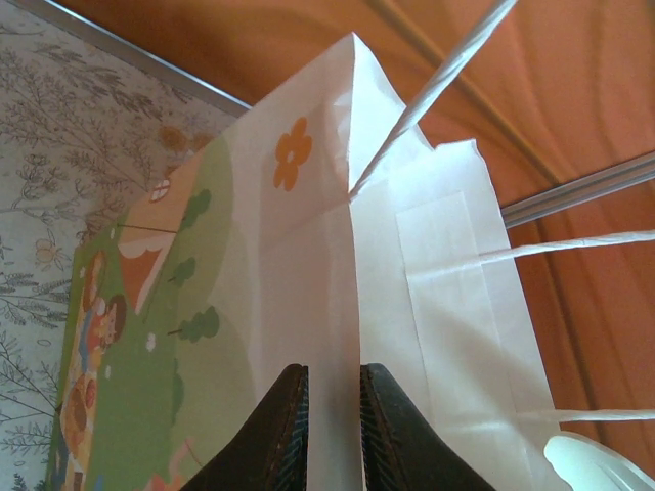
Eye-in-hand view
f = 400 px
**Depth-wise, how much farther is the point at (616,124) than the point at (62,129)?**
286 mm

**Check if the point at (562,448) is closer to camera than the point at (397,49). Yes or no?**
Yes

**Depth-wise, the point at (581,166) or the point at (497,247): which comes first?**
The point at (497,247)

